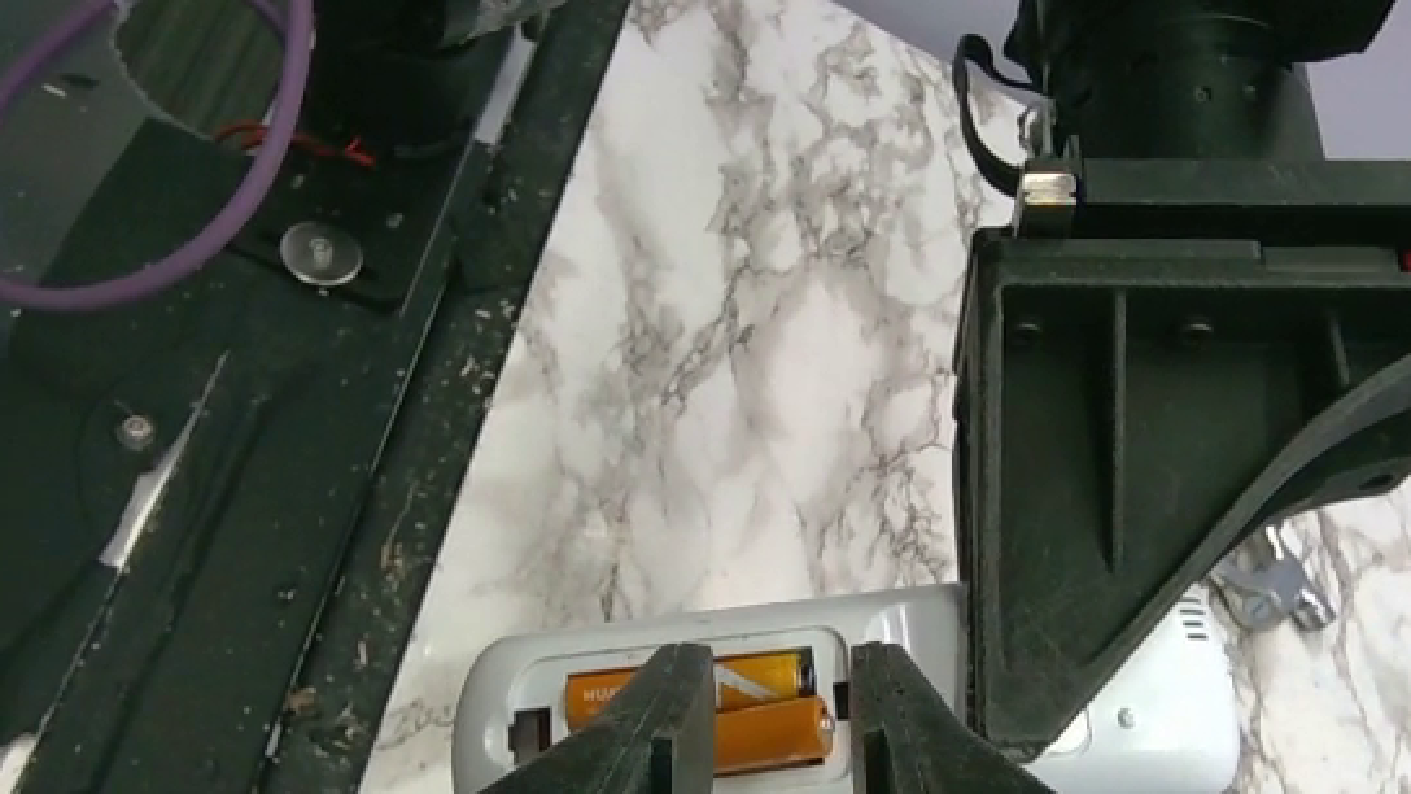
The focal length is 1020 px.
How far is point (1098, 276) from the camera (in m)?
0.173
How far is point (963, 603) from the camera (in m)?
0.184
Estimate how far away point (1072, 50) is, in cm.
22.0
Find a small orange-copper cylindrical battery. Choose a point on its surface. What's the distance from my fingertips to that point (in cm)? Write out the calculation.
Where the fingertips would meet: pixel (782, 669), depth ≈ 14.9 cm
Small orange-copper cylindrical battery: pixel (779, 735), depth ≈ 17.4 cm
Ahead = object depth - fingertip depth = 17.4 - 14.9 = 2.5 cm
Right of the fingertips ≈ -0.2 cm
Down from the fingertips ≈ 1.5 cm
Distance = sqrt(ahead^2 + right^2 + down^2) = sqrt(2.5^2 + (-0.2)^2 + 1.5^2) = 2.9 cm
